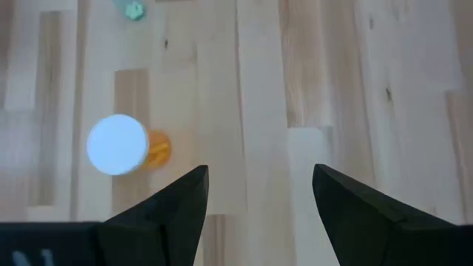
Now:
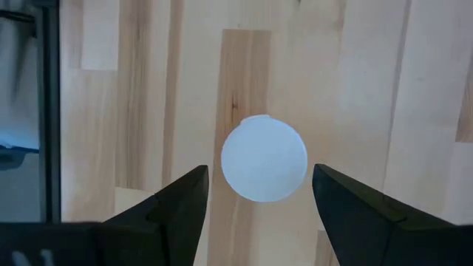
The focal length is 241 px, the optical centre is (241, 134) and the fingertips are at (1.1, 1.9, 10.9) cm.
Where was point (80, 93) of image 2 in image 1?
[1, 130]
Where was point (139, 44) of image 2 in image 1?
[51, 86]
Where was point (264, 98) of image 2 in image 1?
[148, 119]
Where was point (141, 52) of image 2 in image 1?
[54, 92]
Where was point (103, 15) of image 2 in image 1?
[24, 67]
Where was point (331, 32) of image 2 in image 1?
[189, 64]
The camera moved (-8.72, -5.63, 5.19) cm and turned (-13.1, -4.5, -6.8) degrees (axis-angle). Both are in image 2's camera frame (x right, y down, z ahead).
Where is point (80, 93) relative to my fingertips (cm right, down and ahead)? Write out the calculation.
In image 1: (1, 130)
Lens distortion: small
Without the rotation = (1, 130) rotated by (13.1, 4.5, 6.8) degrees = (32, 49)
Shift in x = 32 − 80 = -48 px
Pixels from centre = 32 − 241 = -209 px
Depth = (focal length × move right − pixels from centre × move ahead) ÷ shift = (241 × (-8.72) − (-209) × 5.19) ÷ (-48) = (-2101.52 − (-1084.71)) ÷ (-48) = -1016.81 ÷ (-48) = 21.2 cm
Right of the camera ≈ -14.3 cm
Down from the camera ≈ -3.7 cm
Offset = (right, down, depth) − fingertips = (-14.3, -3.7, 21.2) − (1.1, 1.9, 10.9) = (-15.4, -5.6, 10.3) cm
Between the fingers? no
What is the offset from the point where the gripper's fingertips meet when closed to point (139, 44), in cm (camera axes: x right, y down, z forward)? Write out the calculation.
In image 1: (51, 86)
Lens distortion: small
Without the rotation = (51, 86) rotated by (13.1, 4.5, 6.8) degrees = (76, 7)
Shift in x = 76 − 139 = -63 px
Pixels from centre = 76 − 241 = -165 px
Depth = (focal length × move right − pixels from centre × move ahead) ÷ shift = (241 × (-8.72) − (-165) × 5.19) ÷ (-63) = (-2101.52 − (-856.35)) ÷ (-63) = -1245.17 ÷ (-63) = 19.8 cm
Right of the camera ≈ -8.5 cm
Down from the camera ≈ -7.4 cm
Offset = (right, down, depth) − fingertips = (-8.5, -7.4, 19.8) − (1.1, 1.9, 10.9) = (-9.6, -9.3, 8.9) cm
Between the fingers? no
